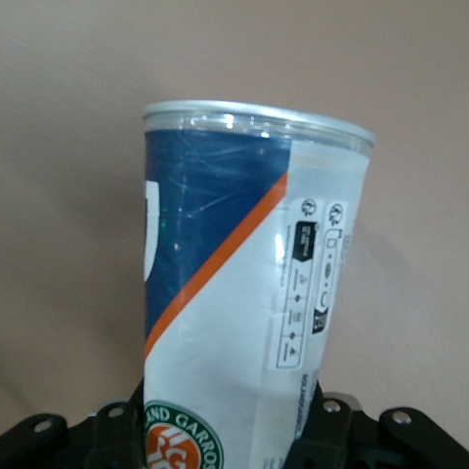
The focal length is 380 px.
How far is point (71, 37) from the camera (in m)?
0.217
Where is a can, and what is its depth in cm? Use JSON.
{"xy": [253, 191], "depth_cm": 8.5}
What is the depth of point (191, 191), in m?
0.087
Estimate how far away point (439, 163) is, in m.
0.223
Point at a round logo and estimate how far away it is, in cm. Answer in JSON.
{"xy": [182, 442], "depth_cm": 9.7}
